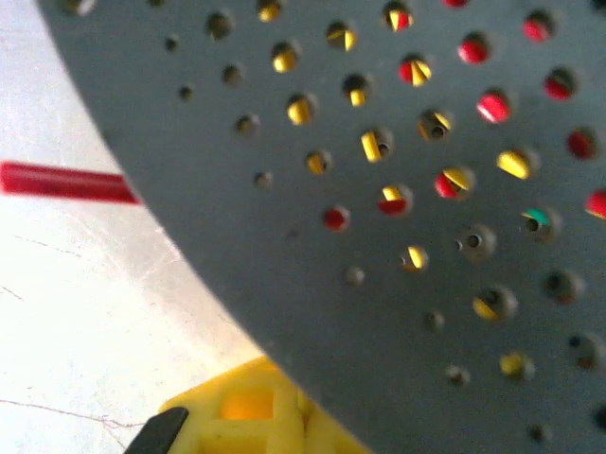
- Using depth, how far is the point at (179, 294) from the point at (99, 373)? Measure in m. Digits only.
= 0.033
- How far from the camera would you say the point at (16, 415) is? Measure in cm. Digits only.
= 10.7
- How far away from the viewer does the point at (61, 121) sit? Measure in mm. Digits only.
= 109
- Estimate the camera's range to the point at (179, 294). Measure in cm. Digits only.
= 10.1
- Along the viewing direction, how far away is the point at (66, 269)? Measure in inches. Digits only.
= 4.2
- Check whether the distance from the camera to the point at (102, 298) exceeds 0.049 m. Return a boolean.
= True
